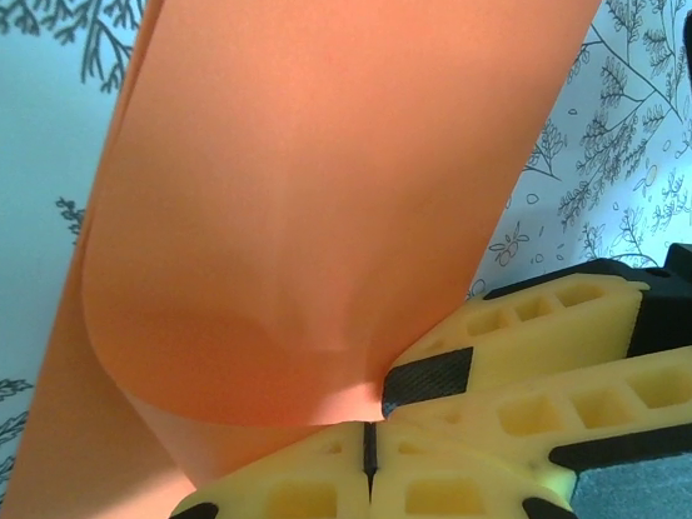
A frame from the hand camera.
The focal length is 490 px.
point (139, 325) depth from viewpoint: 7.8 centimeters
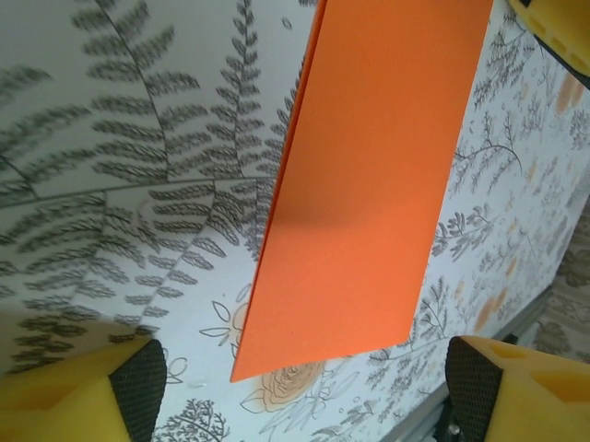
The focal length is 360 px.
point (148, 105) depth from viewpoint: 7.3 centimeters
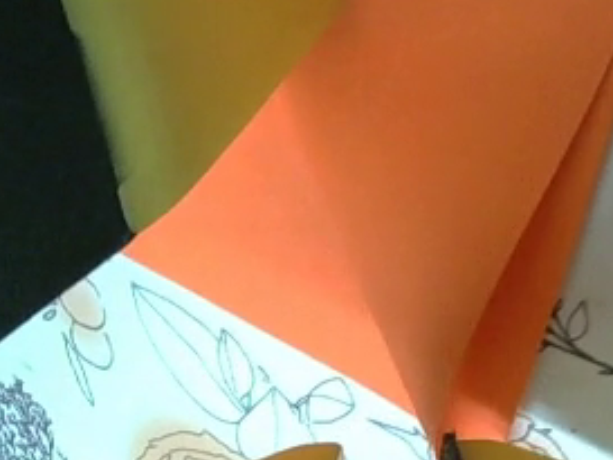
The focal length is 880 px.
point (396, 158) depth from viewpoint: 9.9 centimeters
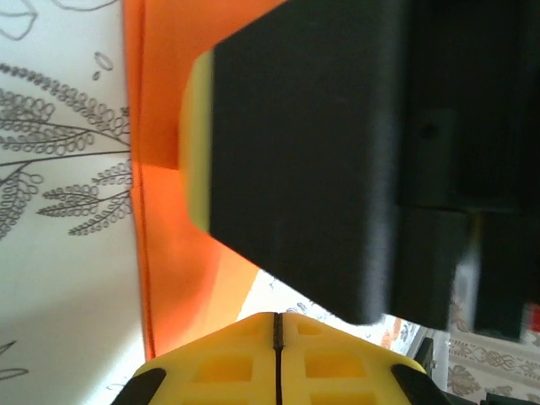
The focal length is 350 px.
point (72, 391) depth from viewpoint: 8.1 centimeters
